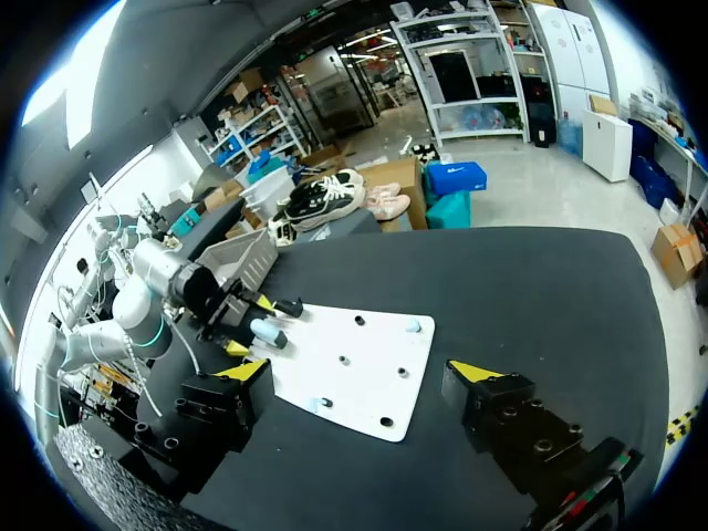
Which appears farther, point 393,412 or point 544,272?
point 544,272

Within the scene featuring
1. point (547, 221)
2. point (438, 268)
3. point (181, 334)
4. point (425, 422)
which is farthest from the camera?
point (547, 221)

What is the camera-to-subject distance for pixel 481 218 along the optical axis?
4.738ft

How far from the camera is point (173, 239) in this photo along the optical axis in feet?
4.478

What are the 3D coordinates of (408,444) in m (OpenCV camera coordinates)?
(0.053, 0.176, 0.198)

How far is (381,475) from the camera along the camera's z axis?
0.183 m

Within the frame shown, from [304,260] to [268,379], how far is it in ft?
1.387

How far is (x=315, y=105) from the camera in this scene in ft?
9.962

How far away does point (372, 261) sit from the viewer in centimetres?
41.0

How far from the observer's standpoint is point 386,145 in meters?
3.146

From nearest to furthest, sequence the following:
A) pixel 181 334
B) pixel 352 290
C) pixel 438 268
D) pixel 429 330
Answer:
pixel 429 330 → pixel 438 268 → pixel 352 290 → pixel 181 334

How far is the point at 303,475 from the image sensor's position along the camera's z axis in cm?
20.5

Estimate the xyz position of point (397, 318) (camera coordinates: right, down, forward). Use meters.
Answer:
(0.051, 0.053, 0.303)

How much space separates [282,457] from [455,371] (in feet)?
0.923

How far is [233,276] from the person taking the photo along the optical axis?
43.3 cm

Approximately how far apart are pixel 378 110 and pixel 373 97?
366mm

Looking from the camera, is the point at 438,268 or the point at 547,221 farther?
the point at 547,221

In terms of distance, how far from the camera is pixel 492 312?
25.7 cm

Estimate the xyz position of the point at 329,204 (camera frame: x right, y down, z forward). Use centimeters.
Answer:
(-10.4, -25.6, 77.8)

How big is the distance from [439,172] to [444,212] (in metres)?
0.281

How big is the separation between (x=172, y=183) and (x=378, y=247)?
5.242m

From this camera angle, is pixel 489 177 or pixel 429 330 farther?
pixel 489 177

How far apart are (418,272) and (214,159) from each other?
5.477 m
